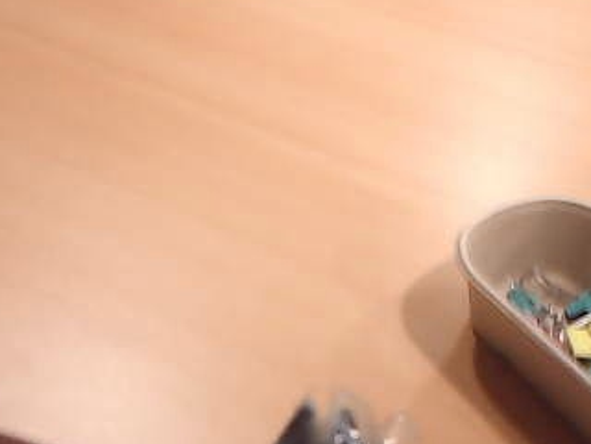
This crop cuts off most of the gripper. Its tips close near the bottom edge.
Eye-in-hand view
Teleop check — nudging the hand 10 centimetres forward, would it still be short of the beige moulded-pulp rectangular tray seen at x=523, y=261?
yes
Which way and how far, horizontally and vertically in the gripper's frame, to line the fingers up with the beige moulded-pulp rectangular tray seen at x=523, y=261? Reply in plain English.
The gripper should go 8 centimetres right and 24 centimetres down.
